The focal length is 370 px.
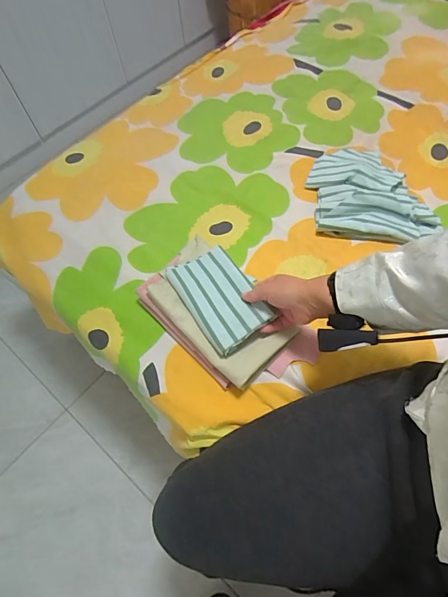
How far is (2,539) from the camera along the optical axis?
93.1 centimetres

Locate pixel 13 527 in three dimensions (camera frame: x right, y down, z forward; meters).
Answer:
(-0.537, 0.582, 0.944)

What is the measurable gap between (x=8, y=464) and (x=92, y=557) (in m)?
0.353

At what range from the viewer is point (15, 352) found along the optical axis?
48.28 inches

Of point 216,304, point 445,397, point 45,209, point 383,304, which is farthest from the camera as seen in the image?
point 45,209

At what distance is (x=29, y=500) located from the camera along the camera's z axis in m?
0.977

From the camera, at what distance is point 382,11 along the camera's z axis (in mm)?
1103

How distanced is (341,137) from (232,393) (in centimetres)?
62.7

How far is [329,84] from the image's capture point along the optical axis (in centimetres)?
95.6

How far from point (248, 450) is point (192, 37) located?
2223 mm

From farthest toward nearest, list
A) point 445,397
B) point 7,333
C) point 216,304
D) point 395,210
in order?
1. point 7,333
2. point 395,210
3. point 216,304
4. point 445,397

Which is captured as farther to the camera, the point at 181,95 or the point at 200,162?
the point at 181,95

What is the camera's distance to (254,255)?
2.234 feet

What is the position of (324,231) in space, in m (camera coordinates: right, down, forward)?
(0.189, -0.126, 0.697)

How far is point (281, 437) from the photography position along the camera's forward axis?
45.4 cm

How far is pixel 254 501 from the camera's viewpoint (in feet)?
1.402

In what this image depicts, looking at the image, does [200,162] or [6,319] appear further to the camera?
[6,319]

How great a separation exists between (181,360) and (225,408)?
105 mm

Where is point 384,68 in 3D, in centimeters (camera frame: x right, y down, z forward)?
(42.2, -60.5, 97.6)

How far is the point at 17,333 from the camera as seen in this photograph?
1.244 metres

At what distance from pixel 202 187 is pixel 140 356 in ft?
1.268

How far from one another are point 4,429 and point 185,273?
2.751 ft

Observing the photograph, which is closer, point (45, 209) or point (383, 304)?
point (383, 304)
